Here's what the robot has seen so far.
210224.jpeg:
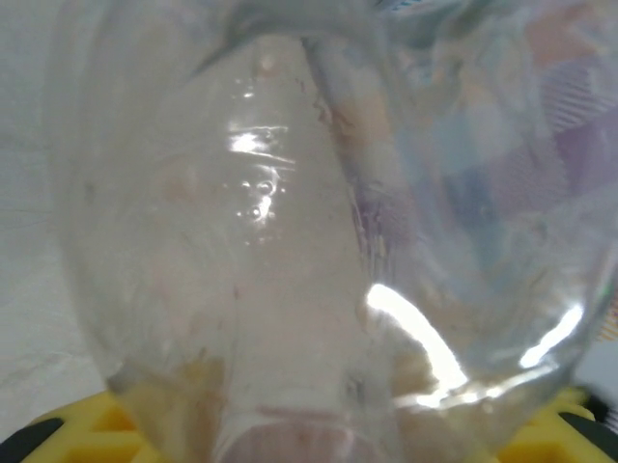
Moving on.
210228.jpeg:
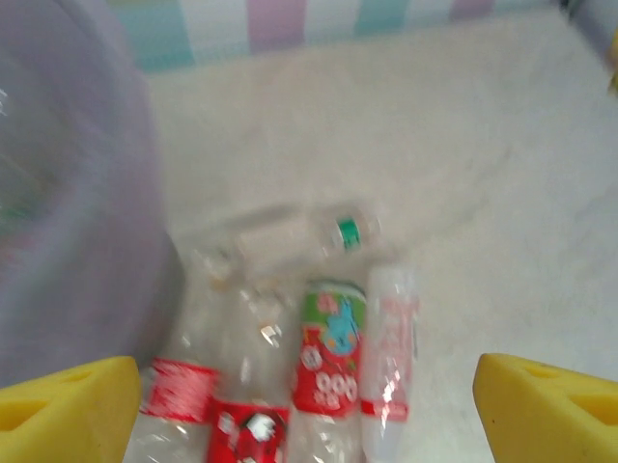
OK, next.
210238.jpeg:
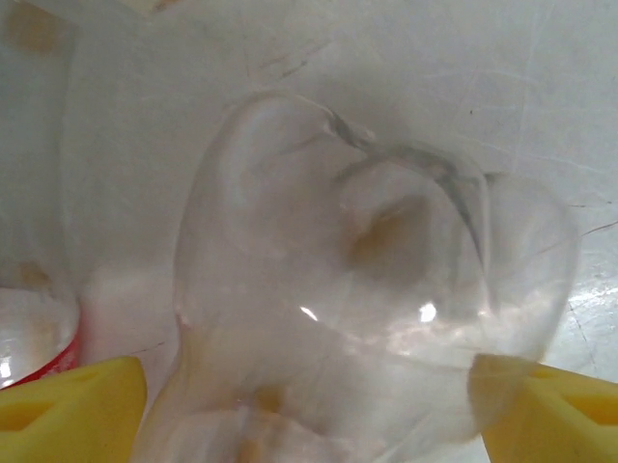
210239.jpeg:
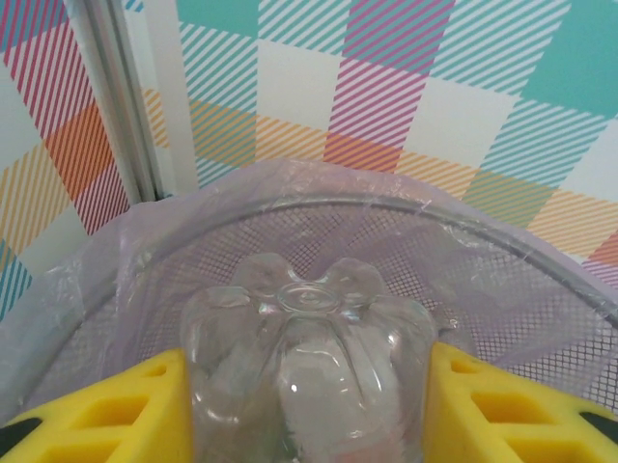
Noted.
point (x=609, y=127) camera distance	35.5 centimeters
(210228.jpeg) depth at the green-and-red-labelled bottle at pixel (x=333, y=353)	34.1 centimeters
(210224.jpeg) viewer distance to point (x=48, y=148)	27.5 centimeters
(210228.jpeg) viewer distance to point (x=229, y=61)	54.6 centimeters
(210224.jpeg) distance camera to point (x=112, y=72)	30.7 centimeters
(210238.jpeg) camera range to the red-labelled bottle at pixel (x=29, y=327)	13.3 centimeters
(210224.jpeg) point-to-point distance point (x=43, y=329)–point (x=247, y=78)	24.1 centimeters
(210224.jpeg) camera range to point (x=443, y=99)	35.3 centimeters
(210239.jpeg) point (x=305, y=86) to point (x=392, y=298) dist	27.3 centimeters
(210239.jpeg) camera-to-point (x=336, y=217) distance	20.3 centimeters
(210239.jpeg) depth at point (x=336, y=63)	38.0 centimeters
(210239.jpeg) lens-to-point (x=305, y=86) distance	40.5 centimeters
